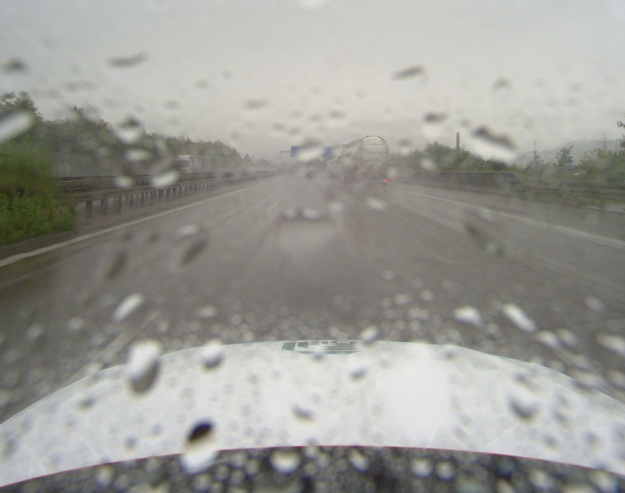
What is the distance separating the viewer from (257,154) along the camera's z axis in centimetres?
5939

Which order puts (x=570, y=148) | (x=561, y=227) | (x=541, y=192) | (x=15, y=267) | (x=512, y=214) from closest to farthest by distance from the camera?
(x=15, y=267)
(x=561, y=227)
(x=512, y=214)
(x=541, y=192)
(x=570, y=148)

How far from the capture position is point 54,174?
1227 centimetres

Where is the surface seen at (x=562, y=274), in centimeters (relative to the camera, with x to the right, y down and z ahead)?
(345, 33, 651)

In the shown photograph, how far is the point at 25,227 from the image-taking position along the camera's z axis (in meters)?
10.3

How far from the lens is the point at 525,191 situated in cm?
2078

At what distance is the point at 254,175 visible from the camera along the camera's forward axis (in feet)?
196

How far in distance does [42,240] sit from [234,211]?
1953 inches

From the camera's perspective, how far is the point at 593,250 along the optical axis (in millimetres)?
8164

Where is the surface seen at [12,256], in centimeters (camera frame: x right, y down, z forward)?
(-550, 13, 866)

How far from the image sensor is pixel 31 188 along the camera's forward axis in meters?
11.6

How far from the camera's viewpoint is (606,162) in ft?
95.2

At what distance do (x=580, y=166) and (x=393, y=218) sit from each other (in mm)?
14105

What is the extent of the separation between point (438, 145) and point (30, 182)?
61.9 meters

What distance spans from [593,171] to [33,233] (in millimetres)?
33255

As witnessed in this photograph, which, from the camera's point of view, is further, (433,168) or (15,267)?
(433,168)

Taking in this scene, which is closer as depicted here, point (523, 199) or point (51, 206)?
point (51, 206)

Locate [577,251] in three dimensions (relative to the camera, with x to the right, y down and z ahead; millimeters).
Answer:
(4595, 41, 8106)

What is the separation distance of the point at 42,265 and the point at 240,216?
49541 millimetres

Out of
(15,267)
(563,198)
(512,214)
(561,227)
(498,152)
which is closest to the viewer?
(15,267)

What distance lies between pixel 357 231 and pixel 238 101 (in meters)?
33.5

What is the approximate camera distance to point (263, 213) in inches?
2384

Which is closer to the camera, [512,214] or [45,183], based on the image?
[45,183]
